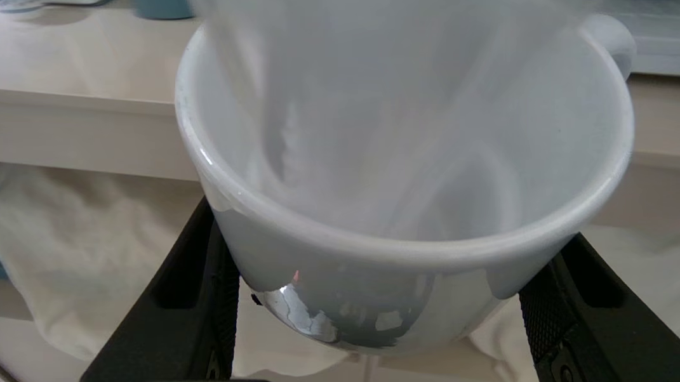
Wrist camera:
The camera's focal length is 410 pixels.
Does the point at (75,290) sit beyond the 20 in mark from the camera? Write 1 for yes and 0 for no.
1
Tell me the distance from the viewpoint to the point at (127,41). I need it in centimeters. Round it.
53
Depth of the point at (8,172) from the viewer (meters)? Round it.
0.78
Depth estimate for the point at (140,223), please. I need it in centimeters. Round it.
70
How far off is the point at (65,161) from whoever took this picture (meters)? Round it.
0.49
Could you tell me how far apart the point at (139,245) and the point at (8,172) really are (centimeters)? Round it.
31
